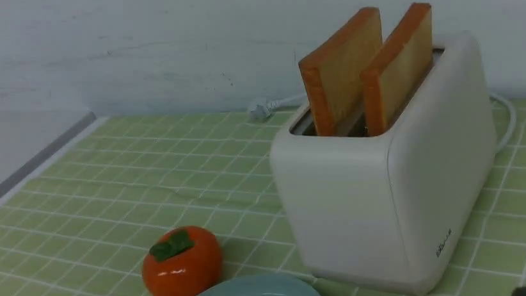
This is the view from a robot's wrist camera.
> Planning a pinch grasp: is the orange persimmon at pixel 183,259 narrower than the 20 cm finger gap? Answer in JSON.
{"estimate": true}
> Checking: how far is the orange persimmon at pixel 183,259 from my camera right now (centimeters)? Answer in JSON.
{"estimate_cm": 57.7}
